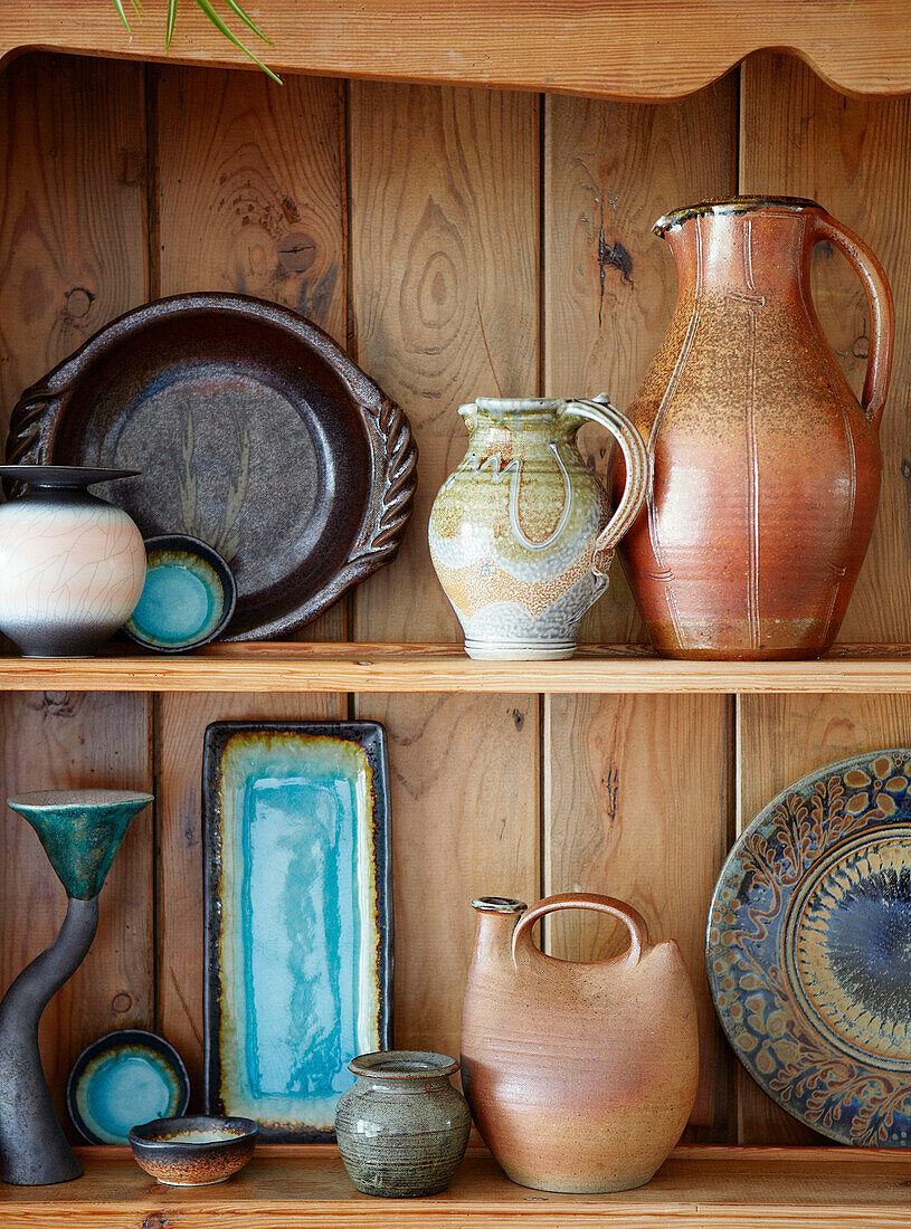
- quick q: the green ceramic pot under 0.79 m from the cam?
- Nope.
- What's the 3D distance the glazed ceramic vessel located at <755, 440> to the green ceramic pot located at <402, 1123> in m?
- They're about 0.54 m apart.
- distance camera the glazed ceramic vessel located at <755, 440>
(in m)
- 1.24 m.
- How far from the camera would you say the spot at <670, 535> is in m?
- Somewhere near 1.25 m.
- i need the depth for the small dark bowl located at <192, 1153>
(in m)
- About 1.29 m from the camera.
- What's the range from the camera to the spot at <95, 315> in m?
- Roughly 1.42 m from the viewpoint.
